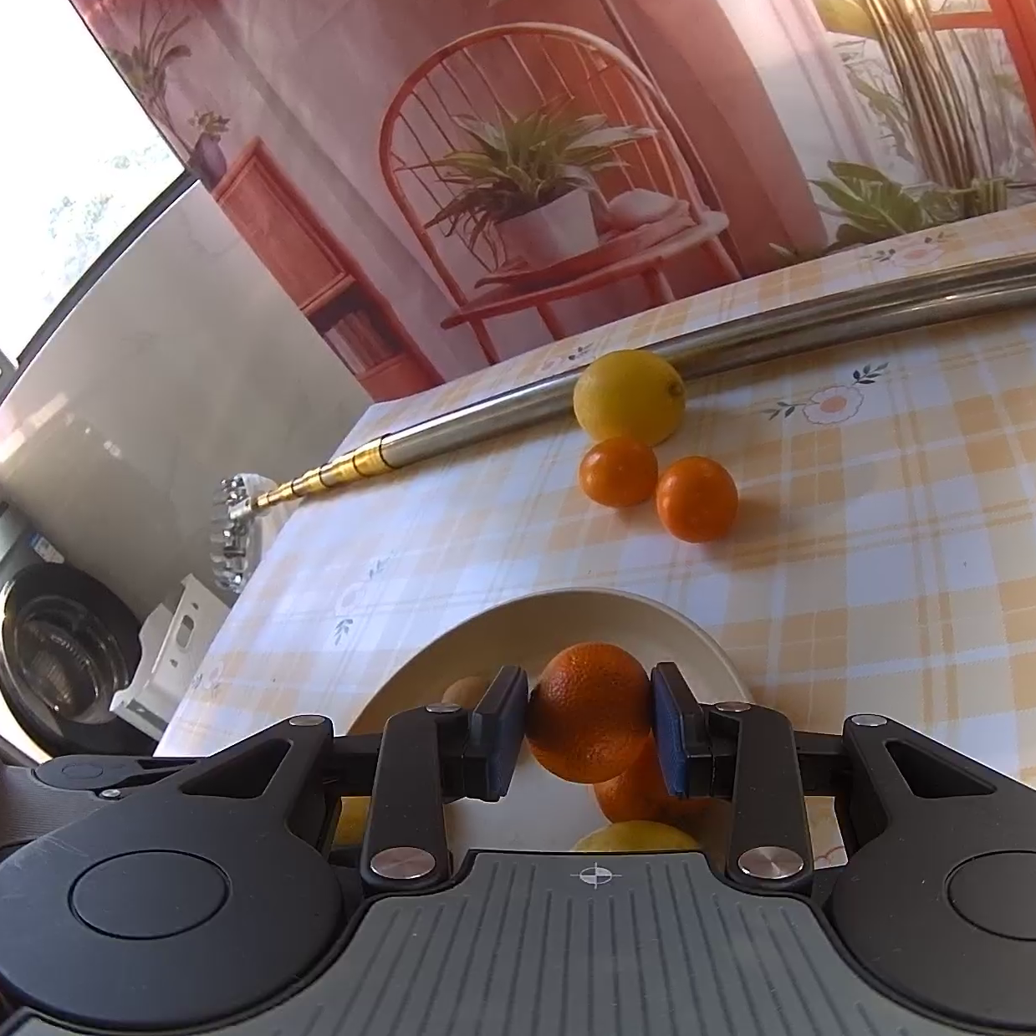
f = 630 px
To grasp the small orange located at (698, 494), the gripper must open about 0.035 m.
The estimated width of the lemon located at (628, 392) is 0.059 m.
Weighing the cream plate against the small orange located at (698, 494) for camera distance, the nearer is the cream plate.
